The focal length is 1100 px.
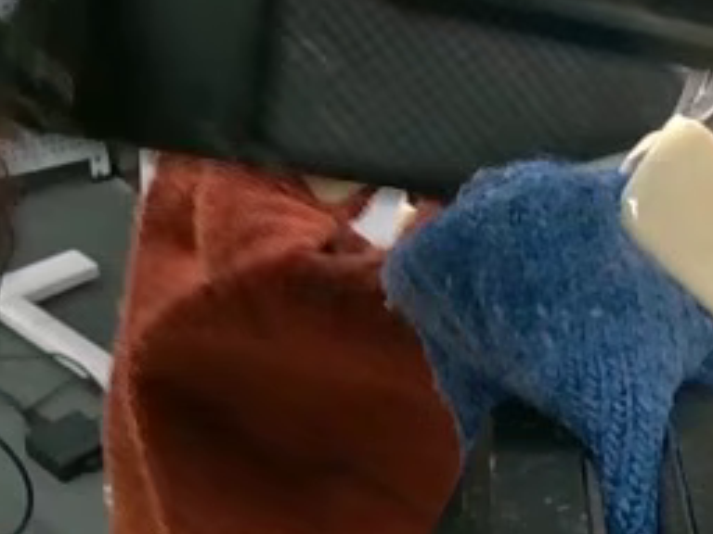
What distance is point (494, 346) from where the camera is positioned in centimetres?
8.6

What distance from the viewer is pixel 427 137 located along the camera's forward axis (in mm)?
95

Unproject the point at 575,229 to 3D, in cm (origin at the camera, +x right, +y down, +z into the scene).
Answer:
(1.8, -0.3, 8.7)

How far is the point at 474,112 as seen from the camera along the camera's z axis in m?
0.096

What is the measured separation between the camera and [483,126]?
97 millimetres

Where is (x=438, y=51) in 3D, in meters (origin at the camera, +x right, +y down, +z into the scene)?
(0.007, -0.018, 0.093)

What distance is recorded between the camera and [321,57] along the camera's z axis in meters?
0.093

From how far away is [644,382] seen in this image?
0.265ft

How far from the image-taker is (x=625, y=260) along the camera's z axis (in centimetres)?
8.7

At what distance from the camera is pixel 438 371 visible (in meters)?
0.096

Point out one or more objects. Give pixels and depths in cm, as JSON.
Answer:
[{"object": "blue sock", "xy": [558, 298], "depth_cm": 8.4}]
